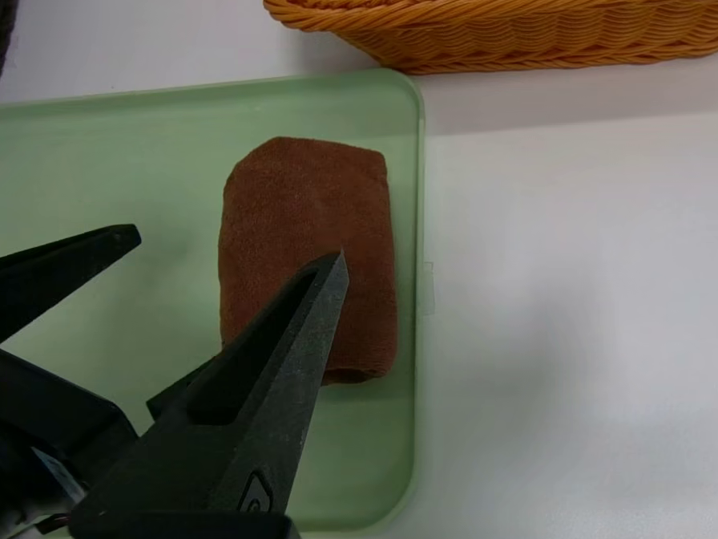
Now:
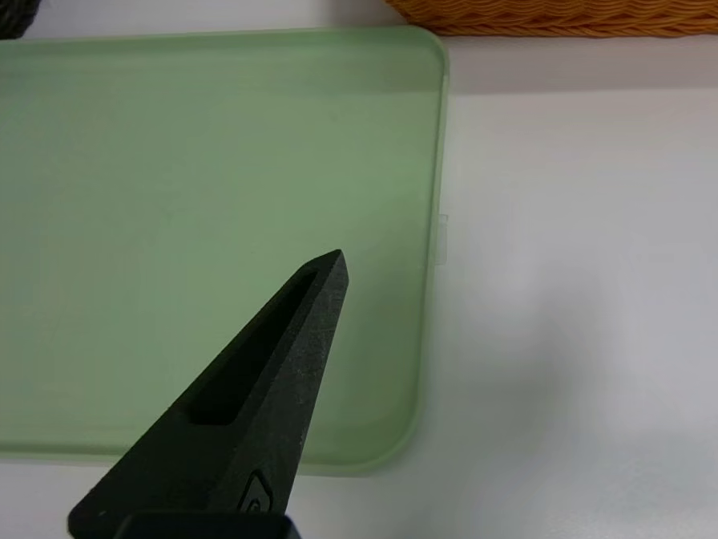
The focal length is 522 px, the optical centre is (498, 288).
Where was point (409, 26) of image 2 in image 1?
[380, 69]
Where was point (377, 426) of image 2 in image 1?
[374, 483]
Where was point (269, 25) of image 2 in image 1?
[242, 73]
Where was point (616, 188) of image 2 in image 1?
[599, 224]
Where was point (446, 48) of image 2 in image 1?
[419, 88]
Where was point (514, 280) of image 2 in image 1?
[502, 325]
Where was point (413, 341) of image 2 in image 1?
[404, 394]
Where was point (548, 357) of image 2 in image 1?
[540, 402]
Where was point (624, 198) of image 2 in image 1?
[608, 233]
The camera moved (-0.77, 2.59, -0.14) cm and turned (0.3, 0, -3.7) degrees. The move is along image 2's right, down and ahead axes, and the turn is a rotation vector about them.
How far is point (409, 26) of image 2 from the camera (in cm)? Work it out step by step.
Same point in image 1: (380, 69)
Lens distortion: small
With the camera's turn undone = (380, 69) rotated by (-0.3, 0, 3.7) degrees = (395, 65)
Disparity in y = 65 - 26 = 39 px
Pixels from centre = 65 - 288 = -223 px
Depth = (focal length × move down - pixels from centre × move ahead) / disparity = (522 × 2.59 - (-223) × (-0.14)) / 39 = (1351.98 - 31.22) / 39 = 1320.76 / 39 = 33.9 cm
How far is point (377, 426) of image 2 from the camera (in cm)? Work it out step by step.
Same point in image 1: (374, 483)
Lens distortion: small
With the camera's turn undone = (374, 483) rotated by (-0.3, 0, 3.7) degrees = (361, 478)
Disparity in y = 478 - 426 = 52 px
Pixels from centre = 478 - 288 = 190 px
Depth = (focal length × move down - pixels from centre × move ahead) / disparity = (522 × 2.59 - 190 × (-0.14)) / 52 = (1351.98 - (-26.6)) / 52 = 1378.58 / 52 = 26.5 cm
